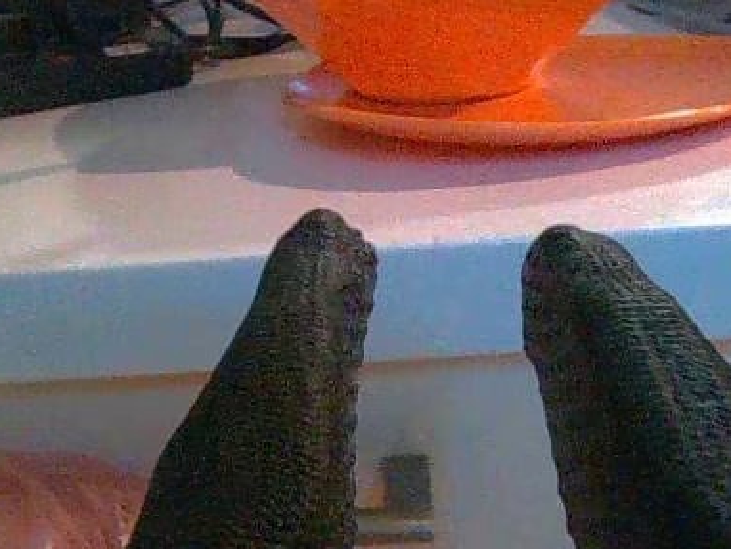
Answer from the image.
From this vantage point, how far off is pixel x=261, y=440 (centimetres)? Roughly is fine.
7
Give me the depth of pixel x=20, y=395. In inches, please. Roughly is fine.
8
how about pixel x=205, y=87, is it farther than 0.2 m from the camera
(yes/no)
yes
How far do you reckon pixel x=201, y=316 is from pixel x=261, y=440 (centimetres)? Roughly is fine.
14
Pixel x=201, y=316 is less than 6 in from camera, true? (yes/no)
no
